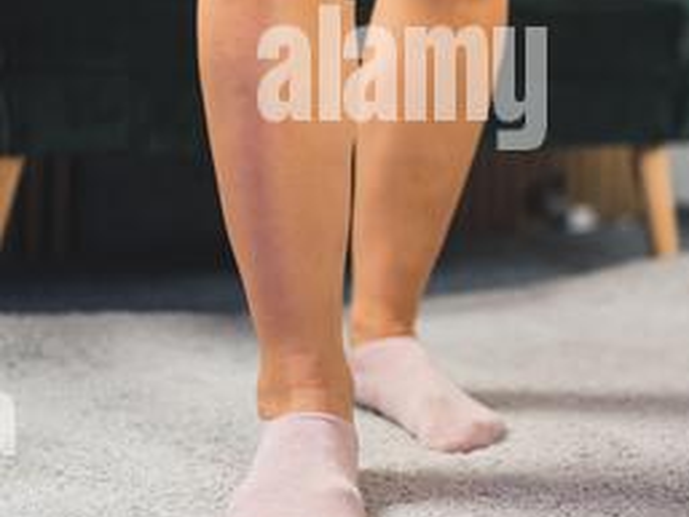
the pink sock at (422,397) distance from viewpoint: 73.5 in
